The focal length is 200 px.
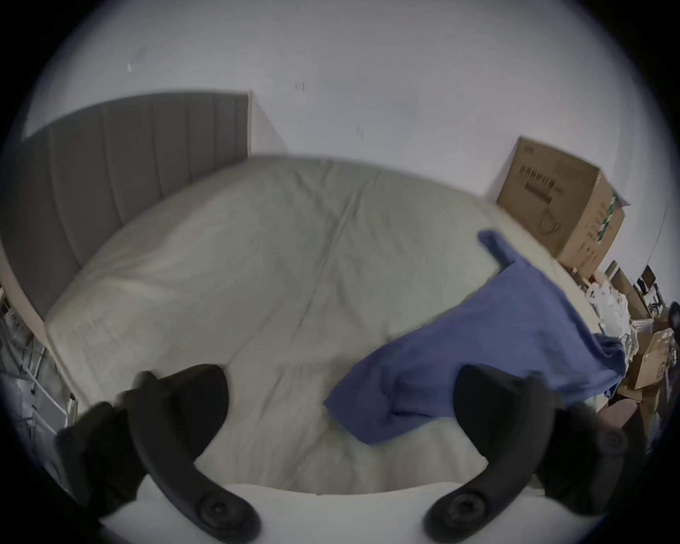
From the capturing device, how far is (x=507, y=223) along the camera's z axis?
2.187ft

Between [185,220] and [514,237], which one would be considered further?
[514,237]

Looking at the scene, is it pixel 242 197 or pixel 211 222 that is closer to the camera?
pixel 211 222

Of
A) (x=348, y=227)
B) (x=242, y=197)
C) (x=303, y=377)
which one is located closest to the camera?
(x=303, y=377)

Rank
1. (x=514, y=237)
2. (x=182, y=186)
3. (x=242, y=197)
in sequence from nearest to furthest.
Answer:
1. (x=242, y=197)
2. (x=182, y=186)
3. (x=514, y=237)

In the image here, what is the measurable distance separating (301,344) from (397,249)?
9.25 inches

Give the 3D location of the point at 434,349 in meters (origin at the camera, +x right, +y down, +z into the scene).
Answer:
(0.092, 0.075, 0.174)

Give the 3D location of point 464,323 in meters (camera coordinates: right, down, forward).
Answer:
(0.153, 0.063, 0.214)

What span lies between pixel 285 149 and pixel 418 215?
849 mm

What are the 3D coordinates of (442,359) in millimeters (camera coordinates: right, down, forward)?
(98, 83, 166)

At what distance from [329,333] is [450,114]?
46.64 inches

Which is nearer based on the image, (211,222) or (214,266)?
(214,266)

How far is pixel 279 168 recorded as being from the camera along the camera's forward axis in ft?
2.209

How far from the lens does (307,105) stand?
775 millimetres

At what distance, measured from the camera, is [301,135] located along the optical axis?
0.884m

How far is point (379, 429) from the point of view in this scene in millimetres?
131

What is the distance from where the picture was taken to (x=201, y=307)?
19.9cm

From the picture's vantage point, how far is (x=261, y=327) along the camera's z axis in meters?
0.195

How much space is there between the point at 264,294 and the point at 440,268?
28.0 centimetres

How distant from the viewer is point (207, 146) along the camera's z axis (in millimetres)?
556

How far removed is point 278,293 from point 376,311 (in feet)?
0.389

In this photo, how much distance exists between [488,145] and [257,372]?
138.3 centimetres

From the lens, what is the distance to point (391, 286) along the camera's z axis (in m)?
0.268
